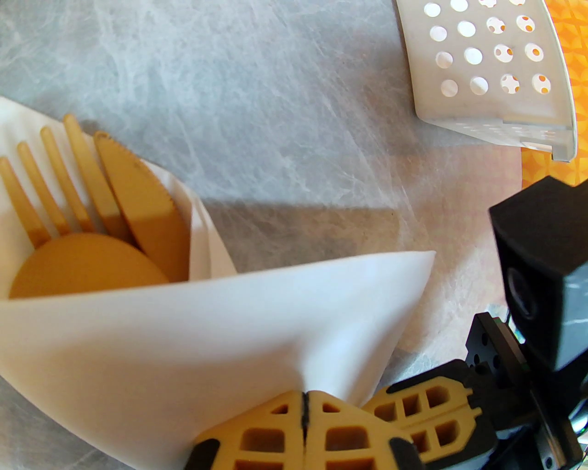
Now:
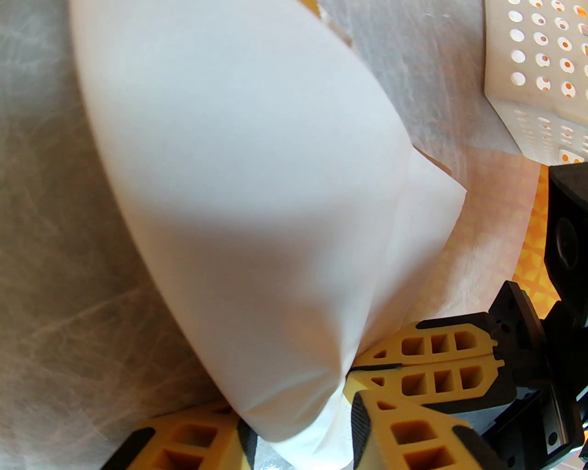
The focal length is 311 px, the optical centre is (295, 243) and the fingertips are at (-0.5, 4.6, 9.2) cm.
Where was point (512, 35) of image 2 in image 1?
[433, 35]
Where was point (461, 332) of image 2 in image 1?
[433, 387]
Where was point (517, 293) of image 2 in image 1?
[489, 326]
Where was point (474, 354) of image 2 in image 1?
[448, 408]
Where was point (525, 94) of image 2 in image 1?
[461, 106]
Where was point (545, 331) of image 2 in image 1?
[525, 358]
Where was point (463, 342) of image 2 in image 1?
[435, 398]
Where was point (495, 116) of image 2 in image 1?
[440, 127]
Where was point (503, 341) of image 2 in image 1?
[479, 385]
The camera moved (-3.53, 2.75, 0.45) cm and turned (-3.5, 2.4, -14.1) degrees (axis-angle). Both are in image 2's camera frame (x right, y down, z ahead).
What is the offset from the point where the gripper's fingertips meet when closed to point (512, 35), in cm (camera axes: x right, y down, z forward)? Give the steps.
Same point in image 1: (433, 35)
Lens distortion: too large to triangulate
Depth ≈ 10.1 cm
Right of the camera ≈ 12.0 cm
Down from the camera ≈ -11.5 cm
Offset = (right, down, depth) - fingertips = (12.0, -11.5, 10.1) - (-0.5, 4.6, 9.2) = (12.5, -16.1, 0.9) cm
Between the fingers? no
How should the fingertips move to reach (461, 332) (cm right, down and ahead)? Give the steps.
Same point in image 1: (433, 387)
Lens distortion: too large to triangulate
Depth ≈ 11.6 cm
Right of the camera ≈ 7.3 cm
Down from the camera ≈ 3.8 cm
Offset = (right, down, depth) - fingertips = (7.3, 3.8, 11.6) - (-0.5, 4.6, 9.2) = (7.8, -0.8, 2.4) cm
Between the fingers? no
